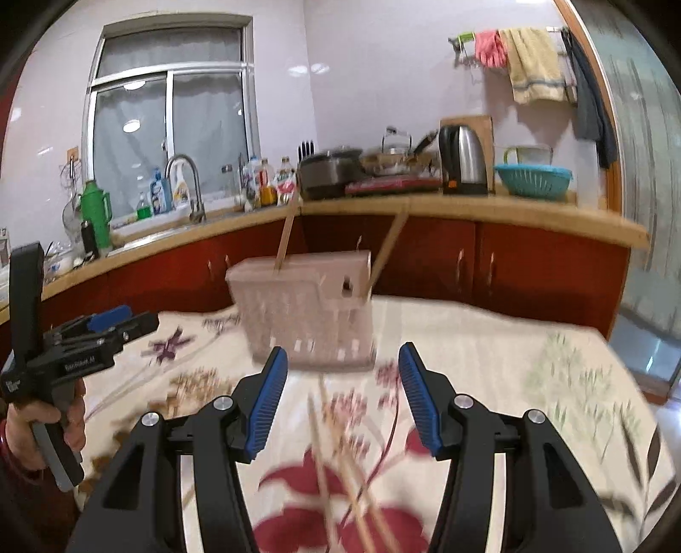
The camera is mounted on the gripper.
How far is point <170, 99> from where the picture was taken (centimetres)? 98.6
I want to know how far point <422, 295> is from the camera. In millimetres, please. 706
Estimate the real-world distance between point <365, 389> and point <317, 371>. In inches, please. 2.8
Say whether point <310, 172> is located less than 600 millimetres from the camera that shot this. No.
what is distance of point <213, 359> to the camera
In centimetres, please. 39.1
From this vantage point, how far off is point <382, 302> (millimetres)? 557
